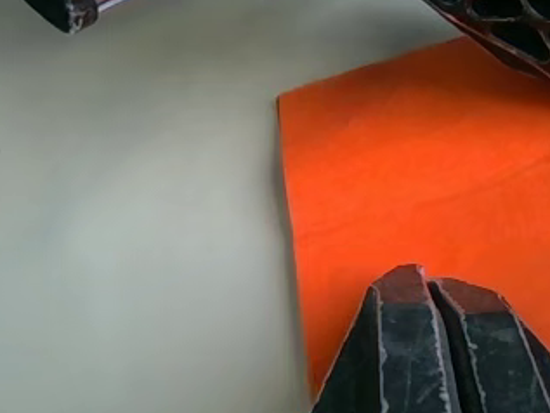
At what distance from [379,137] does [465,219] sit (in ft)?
0.08

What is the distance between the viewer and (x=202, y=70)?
15.3 cm

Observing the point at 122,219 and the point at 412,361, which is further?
the point at 122,219

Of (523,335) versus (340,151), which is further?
(340,151)

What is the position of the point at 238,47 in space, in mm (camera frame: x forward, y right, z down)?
(152, -8, -35)

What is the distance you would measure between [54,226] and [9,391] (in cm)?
3.4

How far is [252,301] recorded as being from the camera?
116 mm

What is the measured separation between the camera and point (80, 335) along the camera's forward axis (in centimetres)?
12.4

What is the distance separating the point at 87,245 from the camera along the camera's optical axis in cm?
13.6

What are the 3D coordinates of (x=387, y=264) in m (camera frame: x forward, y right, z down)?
(0.107, 0.018, 0.009)

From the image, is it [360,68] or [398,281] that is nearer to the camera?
[398,281]

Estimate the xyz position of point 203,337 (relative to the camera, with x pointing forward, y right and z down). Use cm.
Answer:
(11.4, -1.1, 2.2)

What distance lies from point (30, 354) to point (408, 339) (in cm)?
7.9

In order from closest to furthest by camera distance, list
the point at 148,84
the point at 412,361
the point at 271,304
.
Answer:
the point at 412,361, the point at 271,304, the point at 148,84

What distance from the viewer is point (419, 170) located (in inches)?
4.58

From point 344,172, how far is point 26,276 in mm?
65

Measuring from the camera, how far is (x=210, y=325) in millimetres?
115

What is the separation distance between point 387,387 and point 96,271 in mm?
80

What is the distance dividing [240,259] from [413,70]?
1.96 inches

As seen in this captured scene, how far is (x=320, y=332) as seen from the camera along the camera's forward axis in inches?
4.09

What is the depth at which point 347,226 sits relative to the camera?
0.11 metres

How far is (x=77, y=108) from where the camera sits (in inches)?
6.34

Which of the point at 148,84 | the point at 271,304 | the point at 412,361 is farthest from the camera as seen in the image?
the point at 148,84
